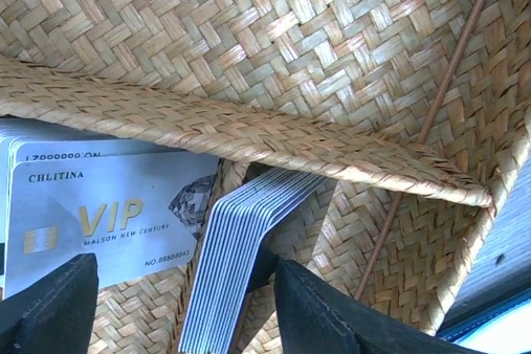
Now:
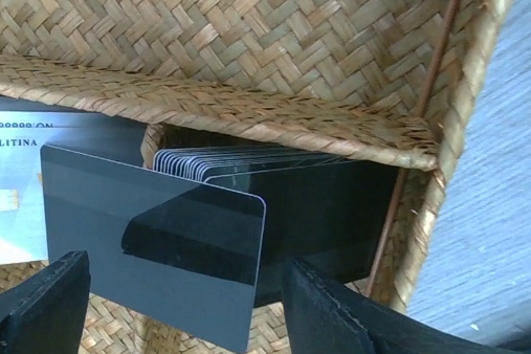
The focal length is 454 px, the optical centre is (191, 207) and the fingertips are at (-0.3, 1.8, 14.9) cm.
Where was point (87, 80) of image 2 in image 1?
[135, 103]
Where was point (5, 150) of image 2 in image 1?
[51, 185]
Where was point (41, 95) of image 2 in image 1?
[114, 128]
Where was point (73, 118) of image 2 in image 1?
[122, 146]
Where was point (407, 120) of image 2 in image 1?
[420, 149]
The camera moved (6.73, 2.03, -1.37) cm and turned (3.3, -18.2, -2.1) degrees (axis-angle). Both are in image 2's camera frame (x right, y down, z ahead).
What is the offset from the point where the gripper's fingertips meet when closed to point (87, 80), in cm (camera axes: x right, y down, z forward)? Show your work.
Same point in image 1: (135, 103)
Lens distortion: small
Without the rotation = (135, 103) rotated by (-3.3, 18.2, 2.1) degrees = (284, 130)
Parallax in x = 284 − 87 = 197 px
Pixels from centre = 284 − 191 = 93 px
Depth = (focal length × move right − pixels from centre × move ahead) / parallax = (454 × 6.73 − 93 × (-1.37)) / 197 = (3055.42 − (-127.41)) / 197 = 3182.83 / 197 = 16.2 cm
Right of the camera = (x − centre x) × depth / focal length = (87 − 191) × 16.2 / 454 = -3.7 cm
Down from the camera = (y − centre y) × depth / focal length = (80 − 207) × 16.2 / 454 = -4.5 cm
From the fingertips = (right, down, depth) − fingertips = (-3.7, -4.5, 16.2) − (-0.3, 1.8, 14.9) = (-3.4, -6.3, 1.3) cm
Between the fingers? no
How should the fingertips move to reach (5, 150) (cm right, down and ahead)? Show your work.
Same point in image 1: (51, 185)
Lens distortion: small
Without the rotation = (51, 185) rotated by (-3.3, 18.2, 2.1) degrees = (200, 209)
Parallax in x = 200 − 5 = 195 px
Pixels from centre = 200 − 191 = 9 px
Depth = (focal length × move right − pixels from centre × move ahead) / parallax = (454 × 6.73 − 9 × (-1.37)) / 195 = (3055.42 − (-12.33)) / 195 = 3067.75 / 195 = 15.7 cm
Right of the camera = (x − centre x) × depth / focal length = (5 − 191) × 15.7 / 454 = -6.4 cm
Down from the camera = (y − centre y) × depth / focal length = (150 − 207) × 15.7 / 454 = -2.0 cm
From the fingertips = (right, down, depth) − fingertips = (-6.4, -2.0, 15.7) − (-0.3, 1.8, 14.9) = (-6.1, -3.8, 0.8) cm
Between the fingers? no
